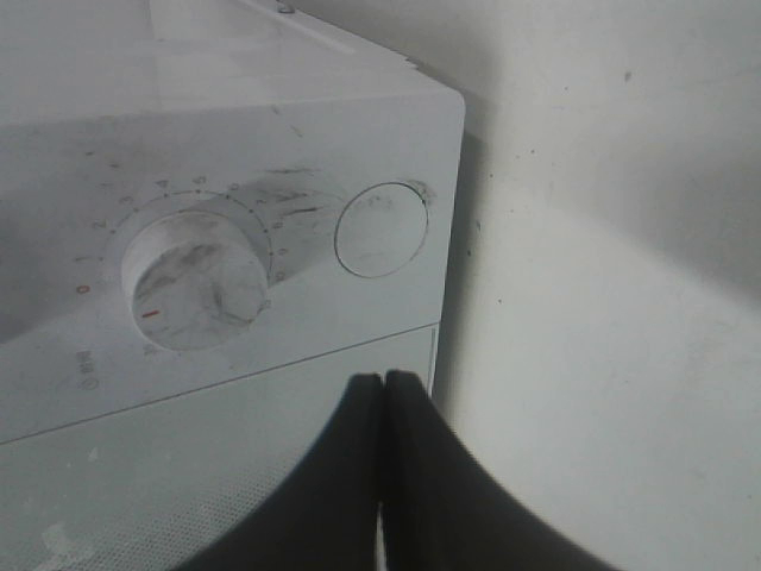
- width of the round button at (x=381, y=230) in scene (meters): 0.03
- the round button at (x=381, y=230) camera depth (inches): 8
